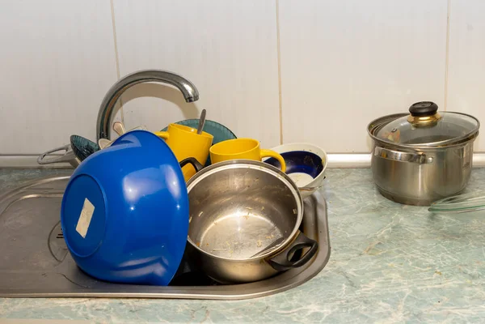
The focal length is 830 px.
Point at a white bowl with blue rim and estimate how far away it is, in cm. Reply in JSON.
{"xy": [302, 165], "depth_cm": 152.3}
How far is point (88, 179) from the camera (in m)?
1.279
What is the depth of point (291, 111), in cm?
156.6
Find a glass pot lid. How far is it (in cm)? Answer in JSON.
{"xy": [428, 127], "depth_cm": 137.7}
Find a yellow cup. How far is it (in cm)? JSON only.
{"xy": [242, 151], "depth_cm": 144.8}
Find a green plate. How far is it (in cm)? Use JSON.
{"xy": [210, 130], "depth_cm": 153.8}
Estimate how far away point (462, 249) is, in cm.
128.5
